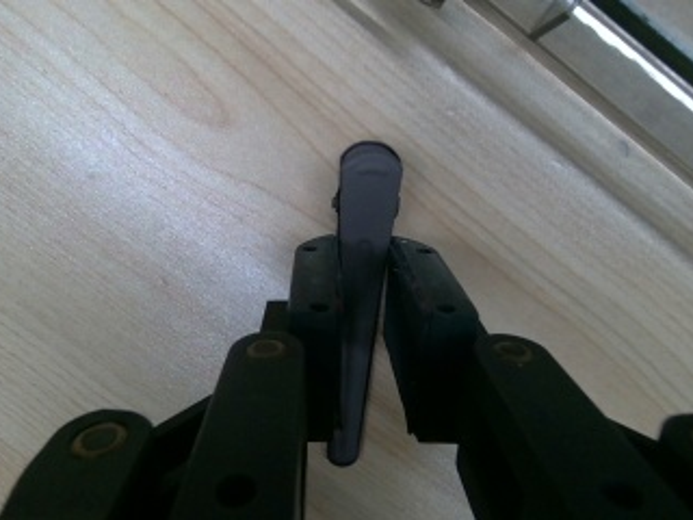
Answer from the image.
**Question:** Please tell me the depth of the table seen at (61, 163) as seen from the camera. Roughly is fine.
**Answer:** 11 centimetres.

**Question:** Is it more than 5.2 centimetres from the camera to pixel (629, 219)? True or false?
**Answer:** True.

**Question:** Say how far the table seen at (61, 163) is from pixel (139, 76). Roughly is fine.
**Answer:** 3 centimetres.

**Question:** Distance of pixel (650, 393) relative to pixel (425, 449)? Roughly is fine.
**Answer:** 6 centimetres.

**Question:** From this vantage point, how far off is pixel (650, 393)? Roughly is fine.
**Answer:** 12 centimetres.

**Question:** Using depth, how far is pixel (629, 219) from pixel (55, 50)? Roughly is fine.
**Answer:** 13 centimetres.

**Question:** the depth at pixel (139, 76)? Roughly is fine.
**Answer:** 10 centimetres.

